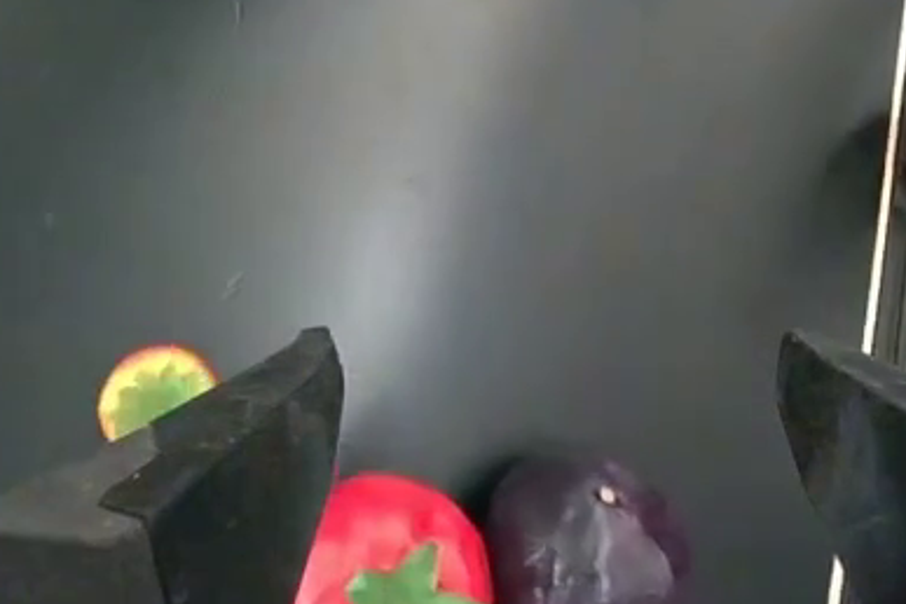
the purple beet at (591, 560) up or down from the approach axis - down
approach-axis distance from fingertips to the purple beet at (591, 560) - 8 cm
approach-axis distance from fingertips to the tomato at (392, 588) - 6 cm
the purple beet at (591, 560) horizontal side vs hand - right
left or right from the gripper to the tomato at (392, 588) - left
